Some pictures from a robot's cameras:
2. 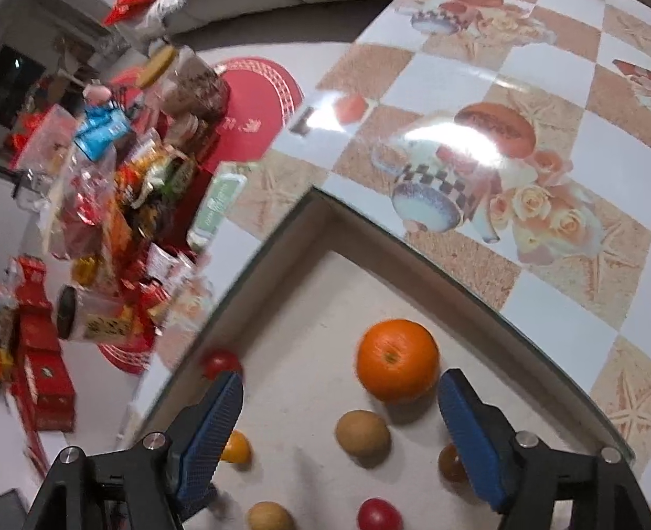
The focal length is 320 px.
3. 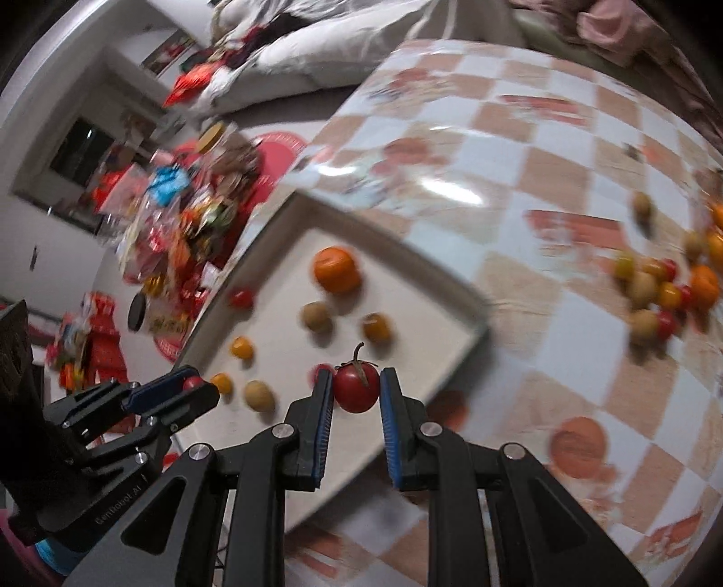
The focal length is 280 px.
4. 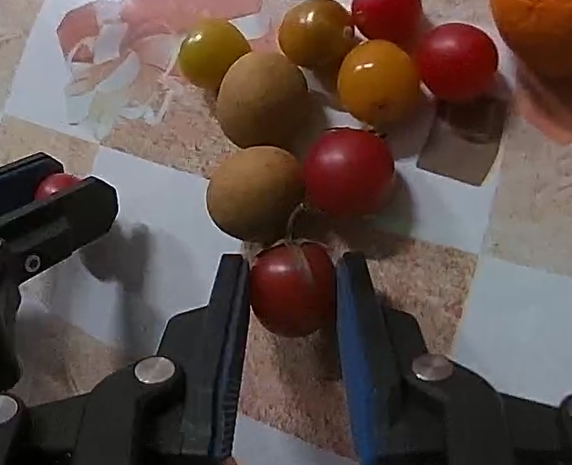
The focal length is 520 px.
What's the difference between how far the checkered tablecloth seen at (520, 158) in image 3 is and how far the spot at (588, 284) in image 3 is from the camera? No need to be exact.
Estimated 2 inches.
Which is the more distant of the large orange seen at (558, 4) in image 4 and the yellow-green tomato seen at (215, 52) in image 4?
The yellow-green tomato is further away.
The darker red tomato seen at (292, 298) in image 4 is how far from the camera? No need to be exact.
The darker red tomato seen at (292, 298) in image 4 sits about 5 inches away.
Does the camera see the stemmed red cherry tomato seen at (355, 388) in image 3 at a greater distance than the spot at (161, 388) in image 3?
No.
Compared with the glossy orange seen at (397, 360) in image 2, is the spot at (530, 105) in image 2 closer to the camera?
No.
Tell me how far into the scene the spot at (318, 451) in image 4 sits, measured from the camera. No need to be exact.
5 inches, roughly.
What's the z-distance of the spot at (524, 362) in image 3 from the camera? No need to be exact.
Its depth is about 6 inches.
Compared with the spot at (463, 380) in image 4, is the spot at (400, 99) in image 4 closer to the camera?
No.
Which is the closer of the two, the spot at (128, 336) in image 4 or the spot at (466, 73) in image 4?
Pretty sure it's the spot at (466, 73) in image 4.
